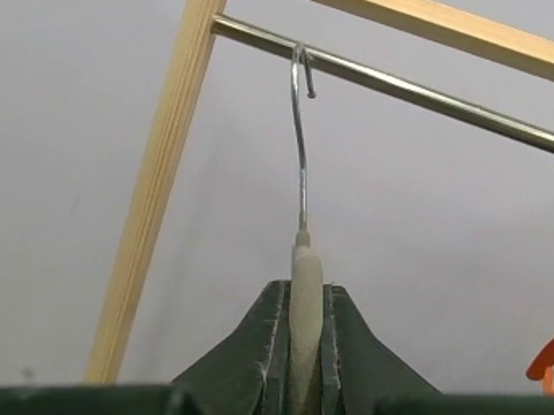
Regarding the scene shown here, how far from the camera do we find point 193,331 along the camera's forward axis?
22.73 inches

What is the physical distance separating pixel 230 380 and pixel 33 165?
1.702 feet

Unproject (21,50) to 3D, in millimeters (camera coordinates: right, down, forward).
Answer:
(-214, -132, 549)

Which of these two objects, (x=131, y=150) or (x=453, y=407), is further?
(x=131, y=150)

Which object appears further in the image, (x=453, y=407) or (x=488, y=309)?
(x=488, y=309)

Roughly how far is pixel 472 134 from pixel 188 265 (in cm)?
27.3

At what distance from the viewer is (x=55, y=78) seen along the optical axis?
1.806 feet

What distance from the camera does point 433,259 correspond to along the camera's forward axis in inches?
21.58

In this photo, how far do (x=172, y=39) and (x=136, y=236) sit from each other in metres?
0.280

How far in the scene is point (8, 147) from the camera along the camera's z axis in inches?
22.11

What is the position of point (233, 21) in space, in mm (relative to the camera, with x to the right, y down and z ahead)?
(-20, -87, 302)

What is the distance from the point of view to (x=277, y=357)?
3.94 inches

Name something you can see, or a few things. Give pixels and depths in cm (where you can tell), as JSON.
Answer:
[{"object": "metal rail", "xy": [527, 134], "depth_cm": 29.1}, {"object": "bare cream hanger", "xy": [307, 309]}]

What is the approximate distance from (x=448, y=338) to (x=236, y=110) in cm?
27.4

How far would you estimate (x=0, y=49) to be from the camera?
55.0 cm

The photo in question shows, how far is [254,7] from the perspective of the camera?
21.07 inches

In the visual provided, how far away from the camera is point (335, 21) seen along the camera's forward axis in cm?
53.2
